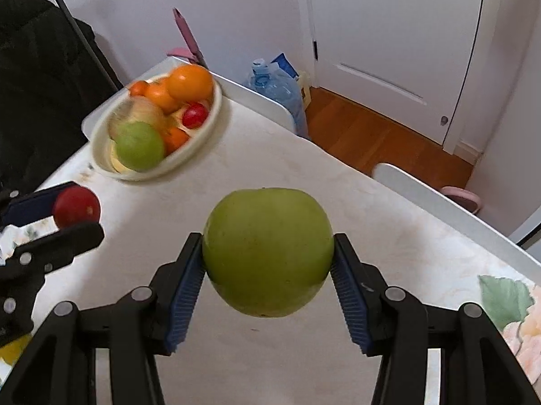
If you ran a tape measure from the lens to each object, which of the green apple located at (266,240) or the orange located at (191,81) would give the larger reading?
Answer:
The orange.
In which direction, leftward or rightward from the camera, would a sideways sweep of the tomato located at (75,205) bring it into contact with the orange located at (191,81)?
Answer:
Rightward.
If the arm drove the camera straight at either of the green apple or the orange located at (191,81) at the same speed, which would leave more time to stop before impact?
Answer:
The orange.
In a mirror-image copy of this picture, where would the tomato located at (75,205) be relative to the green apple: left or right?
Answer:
Right.
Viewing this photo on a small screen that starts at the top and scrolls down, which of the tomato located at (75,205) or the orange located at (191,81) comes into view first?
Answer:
The orange.
